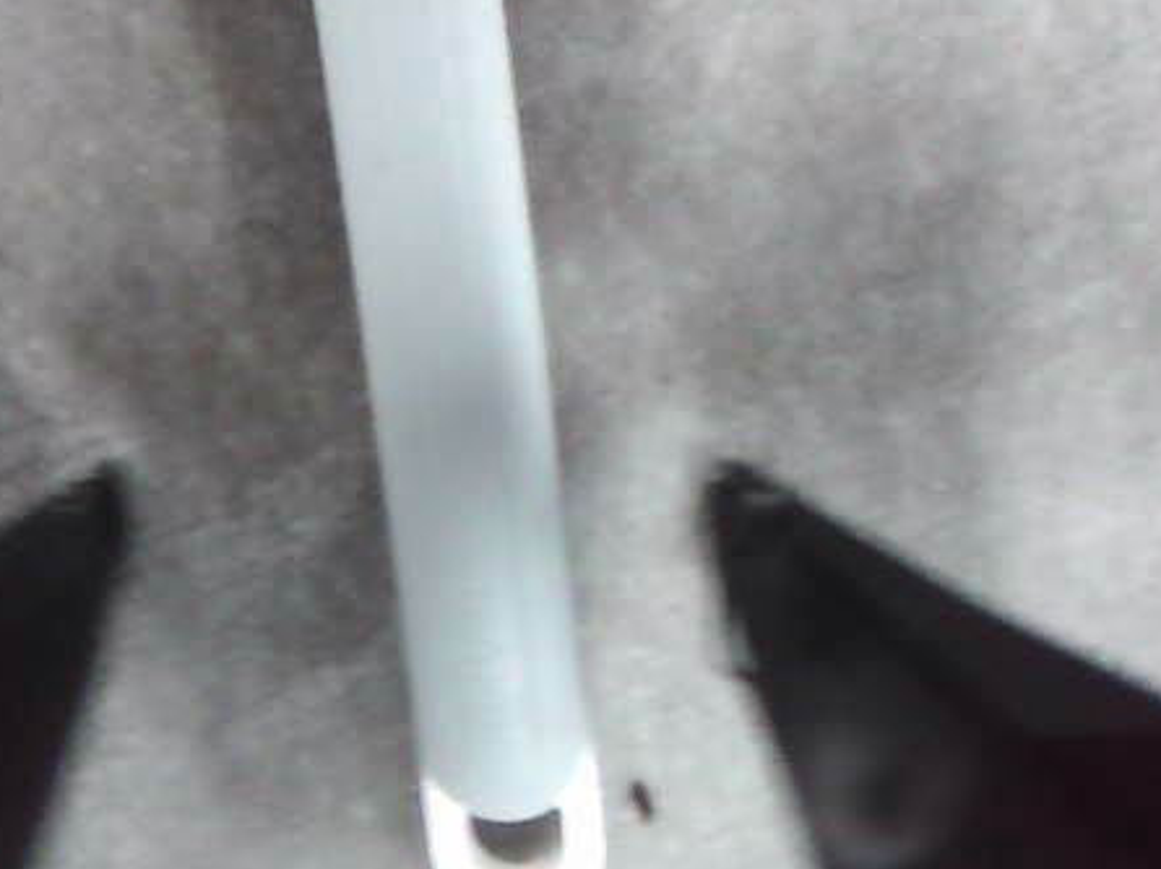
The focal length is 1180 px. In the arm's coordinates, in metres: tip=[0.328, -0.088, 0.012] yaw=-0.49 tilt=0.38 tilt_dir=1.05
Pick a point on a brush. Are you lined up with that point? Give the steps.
Brush: pixel (438, 318)
Spot straight below the gripper: (417, 506)
Offset right in the picture ≈ 0.002 m
Offset up in the picture ≈ 0.022 m
Picture right, in the arm's axes = (cos(yaw), sin(yaw)) = (cos(-0.49), sin(-0.49)) = (0.882, -0.471)
Picture up, in the arm's axes = (-sin(yaw), cos(yaw)) = (0.471, 0.882)
Move = offset right × picture right + offset up × picture up = 0.002 × (0.882, -0.471) + 0.022 × (0.471, 0.882) = (0.012, 0.018) m
Goal = tip + move = (0.328, -0.088) + (0.012, 0.018) = (0.340, -0.070) m
Distance to move = √(0.012² + 0.018²) = 0.022 m
Lined up (within 0.02 m)? 0.022 ≥ 0.02, so no
